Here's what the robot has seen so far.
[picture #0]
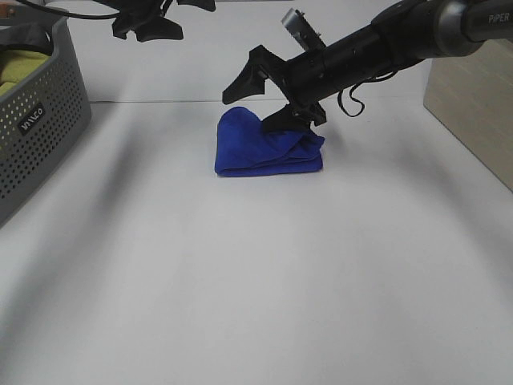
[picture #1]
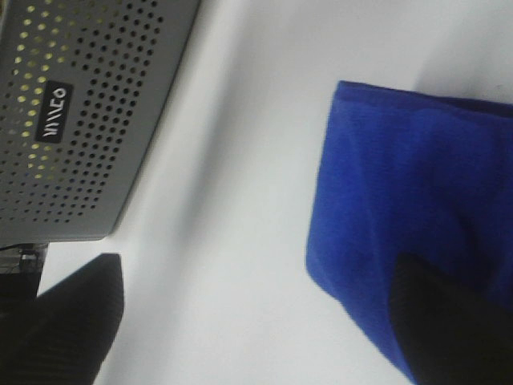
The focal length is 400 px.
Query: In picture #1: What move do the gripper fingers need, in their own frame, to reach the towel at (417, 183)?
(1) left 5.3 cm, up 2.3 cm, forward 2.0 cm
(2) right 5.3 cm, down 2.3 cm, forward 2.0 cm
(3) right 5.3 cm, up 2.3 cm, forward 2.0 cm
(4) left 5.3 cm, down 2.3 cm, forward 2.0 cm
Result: (3) right 5.3 cm, up 2.3 cm, forward 2.0 cm
